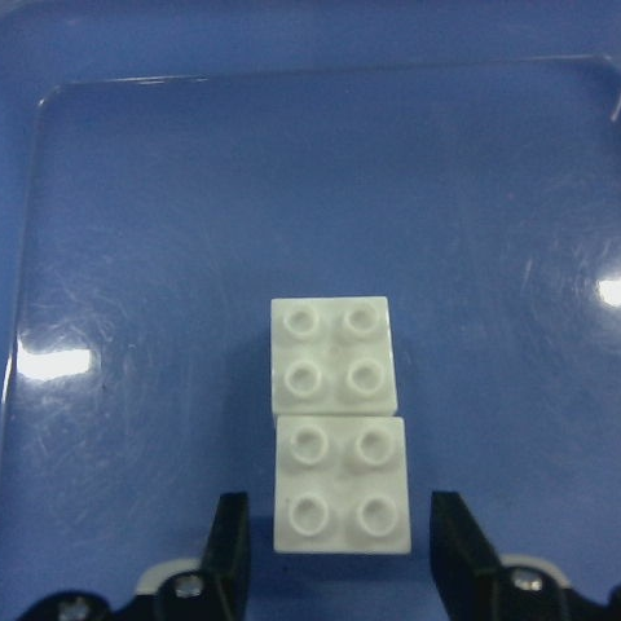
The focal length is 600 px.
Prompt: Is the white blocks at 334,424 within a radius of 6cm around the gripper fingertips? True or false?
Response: true

